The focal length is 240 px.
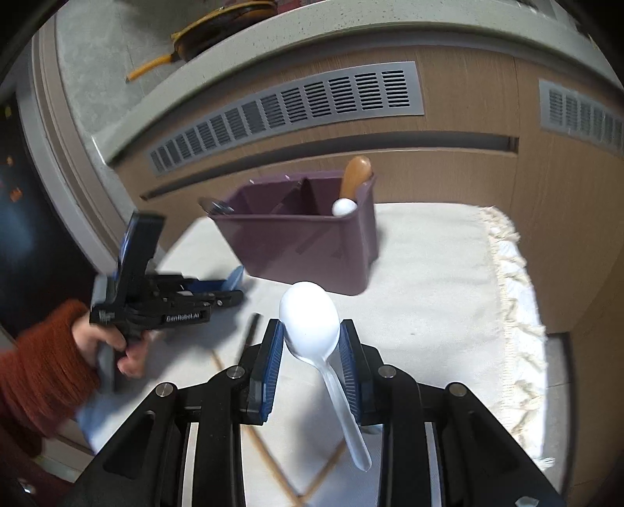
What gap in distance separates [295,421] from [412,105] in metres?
0.386

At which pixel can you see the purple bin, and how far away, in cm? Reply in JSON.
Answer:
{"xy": [312, 238], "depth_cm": 21.9}

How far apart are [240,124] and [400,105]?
0.257 metres

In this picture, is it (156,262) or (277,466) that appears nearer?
(277,466)

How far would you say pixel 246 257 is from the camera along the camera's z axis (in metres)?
0.299

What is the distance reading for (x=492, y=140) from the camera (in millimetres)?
237

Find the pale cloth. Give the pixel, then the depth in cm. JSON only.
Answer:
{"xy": [437, 273], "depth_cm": 24.4}

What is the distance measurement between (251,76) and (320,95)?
116mm

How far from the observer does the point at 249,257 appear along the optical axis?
294 mm

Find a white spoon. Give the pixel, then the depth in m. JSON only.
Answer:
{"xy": [310, 318], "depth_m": 0.120}

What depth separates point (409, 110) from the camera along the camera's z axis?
25.7 cm

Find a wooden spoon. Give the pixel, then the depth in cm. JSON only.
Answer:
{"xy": [355, 176], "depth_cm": 22.6}

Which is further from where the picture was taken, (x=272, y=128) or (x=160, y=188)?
(x=160, y=188)

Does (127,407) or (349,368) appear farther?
(127,407)

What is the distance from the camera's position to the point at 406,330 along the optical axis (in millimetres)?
209

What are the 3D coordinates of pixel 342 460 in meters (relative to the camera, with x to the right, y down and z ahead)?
(0.025, 0.152, 0.139)

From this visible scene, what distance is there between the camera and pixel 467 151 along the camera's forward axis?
0.868ft

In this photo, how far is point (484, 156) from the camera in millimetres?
255

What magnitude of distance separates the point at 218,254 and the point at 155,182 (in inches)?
12.93

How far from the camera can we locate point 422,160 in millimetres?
303

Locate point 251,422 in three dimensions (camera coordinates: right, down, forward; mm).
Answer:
(-20, 53, 66)
